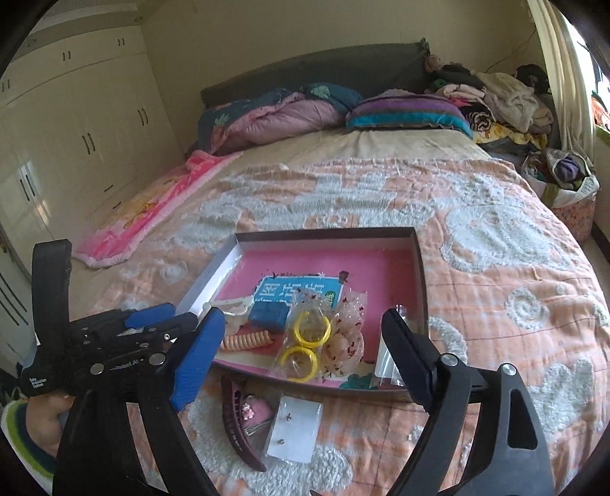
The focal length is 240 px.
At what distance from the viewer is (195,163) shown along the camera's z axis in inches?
46.29

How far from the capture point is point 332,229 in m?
0.35

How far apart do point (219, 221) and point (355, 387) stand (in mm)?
468

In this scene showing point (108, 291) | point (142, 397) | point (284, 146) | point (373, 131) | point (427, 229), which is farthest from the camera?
point (284, 146)

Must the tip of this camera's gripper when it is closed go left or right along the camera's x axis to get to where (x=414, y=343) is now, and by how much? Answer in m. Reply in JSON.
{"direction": "right", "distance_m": 0.046}

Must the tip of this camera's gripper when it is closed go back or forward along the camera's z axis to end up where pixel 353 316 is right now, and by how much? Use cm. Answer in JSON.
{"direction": "forward", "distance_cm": 9.2}

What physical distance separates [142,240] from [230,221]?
354 millimetres

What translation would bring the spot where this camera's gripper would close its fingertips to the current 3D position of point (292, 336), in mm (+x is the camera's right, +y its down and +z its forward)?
(-12, 47, 88)

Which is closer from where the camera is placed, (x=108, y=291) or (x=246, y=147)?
(x=108, y=291)

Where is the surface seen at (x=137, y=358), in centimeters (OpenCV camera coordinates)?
(-10.4, 6.8, 10.7)

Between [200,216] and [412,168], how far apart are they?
0.59 metres

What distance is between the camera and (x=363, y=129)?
3.308ft

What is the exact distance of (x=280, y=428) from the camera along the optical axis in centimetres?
16.3

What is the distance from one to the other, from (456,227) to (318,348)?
0.30 metres

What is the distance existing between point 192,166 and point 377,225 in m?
1.11

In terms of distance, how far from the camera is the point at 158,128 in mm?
2120

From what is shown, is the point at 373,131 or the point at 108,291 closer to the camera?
the point at 108,291

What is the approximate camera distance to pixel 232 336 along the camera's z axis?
25.6 cm

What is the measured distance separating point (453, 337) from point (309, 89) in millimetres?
1352

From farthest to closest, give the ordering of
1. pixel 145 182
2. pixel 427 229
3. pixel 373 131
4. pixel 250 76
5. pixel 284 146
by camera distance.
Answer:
pixel 145 182 → pixel 250 76 → pixel 284 146 → pixel 373 131 → pixel 427 229

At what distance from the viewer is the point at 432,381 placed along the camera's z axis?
6.5 cm

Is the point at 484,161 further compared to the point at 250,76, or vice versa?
the point at 250,76

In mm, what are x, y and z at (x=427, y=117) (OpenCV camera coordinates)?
(569, -609, 841)

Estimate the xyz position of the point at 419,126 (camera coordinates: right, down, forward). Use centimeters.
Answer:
(53.5, -57.3, 87.7)

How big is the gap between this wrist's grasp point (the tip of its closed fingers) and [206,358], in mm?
61

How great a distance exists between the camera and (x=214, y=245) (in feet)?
1.50

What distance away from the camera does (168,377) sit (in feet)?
0.21
